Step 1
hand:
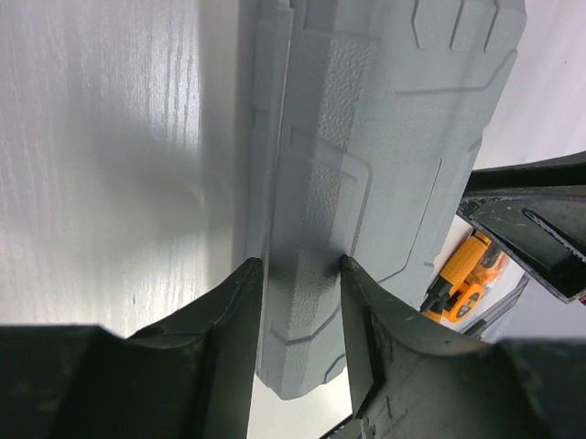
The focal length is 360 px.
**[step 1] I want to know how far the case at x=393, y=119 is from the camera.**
Approx. 11.8cm.

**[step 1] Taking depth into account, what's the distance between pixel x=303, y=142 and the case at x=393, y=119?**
Approx. 3.2cm.

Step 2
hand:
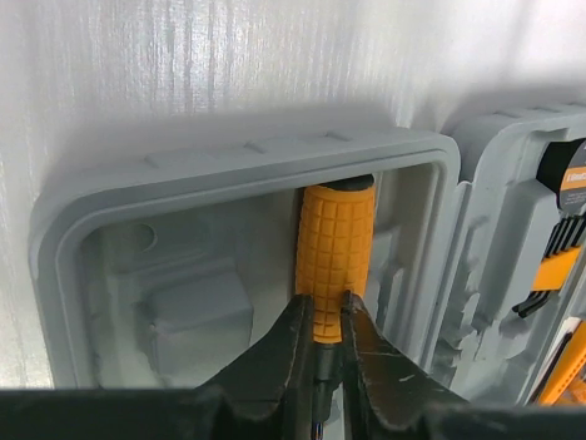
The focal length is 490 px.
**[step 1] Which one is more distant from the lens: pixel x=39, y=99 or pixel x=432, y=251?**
Pixel x=432, y=251.

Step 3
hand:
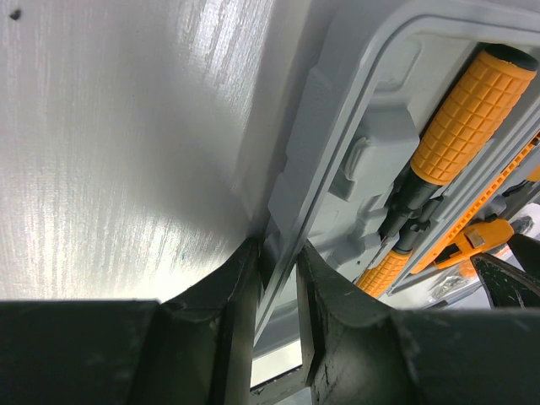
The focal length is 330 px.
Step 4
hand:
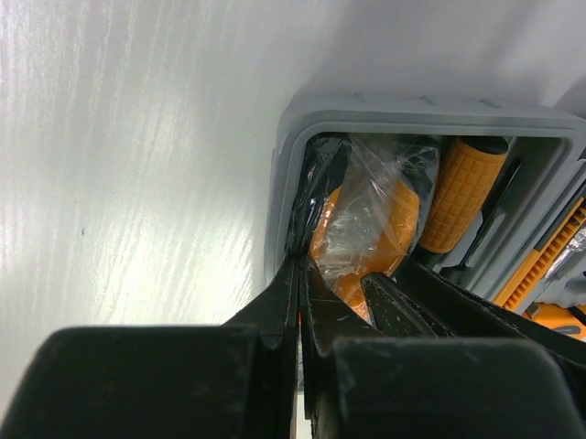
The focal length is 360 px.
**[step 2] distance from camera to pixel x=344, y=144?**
Approx. 13.3cm.

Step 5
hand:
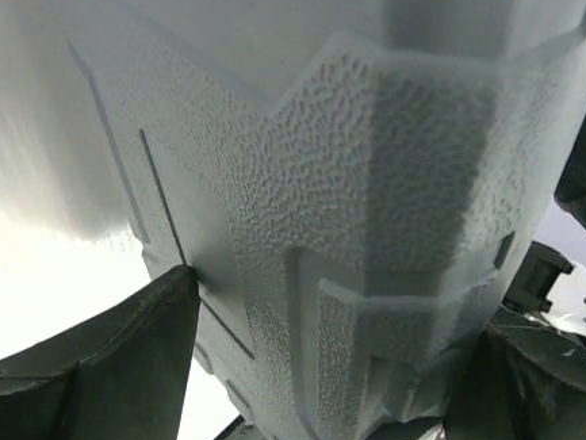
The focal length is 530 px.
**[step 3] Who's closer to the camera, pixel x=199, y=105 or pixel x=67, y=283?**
Pixel x=199, y=105.

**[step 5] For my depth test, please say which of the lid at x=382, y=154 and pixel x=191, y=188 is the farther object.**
Pixel x=191, y=188.

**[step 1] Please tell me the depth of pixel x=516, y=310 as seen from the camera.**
Approx. 81.9cm.

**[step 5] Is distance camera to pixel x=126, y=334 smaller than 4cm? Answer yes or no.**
No.

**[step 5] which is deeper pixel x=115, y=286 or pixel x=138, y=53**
Pixel x=115, y=286.

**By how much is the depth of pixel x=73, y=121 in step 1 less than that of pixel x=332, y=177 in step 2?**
2.6cm.

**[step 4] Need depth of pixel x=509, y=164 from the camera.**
Approx. 14.5cm.

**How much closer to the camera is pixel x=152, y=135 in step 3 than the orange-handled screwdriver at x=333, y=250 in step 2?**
5.1cm.

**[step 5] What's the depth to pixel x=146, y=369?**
Approx. 10.4cm.

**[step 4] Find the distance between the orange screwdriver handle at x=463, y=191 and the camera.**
Approx. 13.4cm.

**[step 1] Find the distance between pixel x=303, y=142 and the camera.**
Approx. 11.1cm.

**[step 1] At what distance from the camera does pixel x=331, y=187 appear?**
Approx. 11.9cm.

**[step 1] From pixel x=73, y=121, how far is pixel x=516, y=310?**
Approx. 94.8cm.

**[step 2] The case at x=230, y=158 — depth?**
Approx. 11.9cm.

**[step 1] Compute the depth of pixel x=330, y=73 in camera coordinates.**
Approx. 9.8cm.

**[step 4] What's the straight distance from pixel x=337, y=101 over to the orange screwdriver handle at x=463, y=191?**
Approx. 6.0cm.

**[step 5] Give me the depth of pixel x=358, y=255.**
Approx. 7.6cm.

